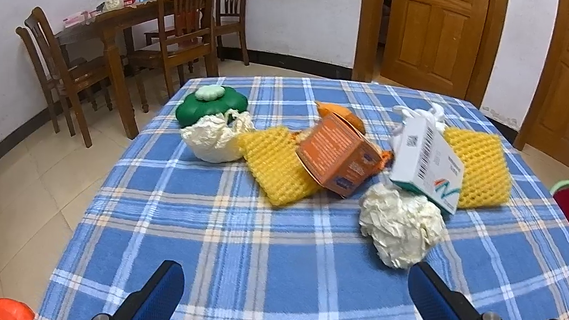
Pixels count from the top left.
How far should the jaws open to grab the orange carton at (x=336, y=154)? No need to be exact. 59 millimetres
Calculate the distance from the green flower-shaped lid at (x=201, y=103) to the orange carton at (x=336, y=154). No need to be exact. 202 millimetres
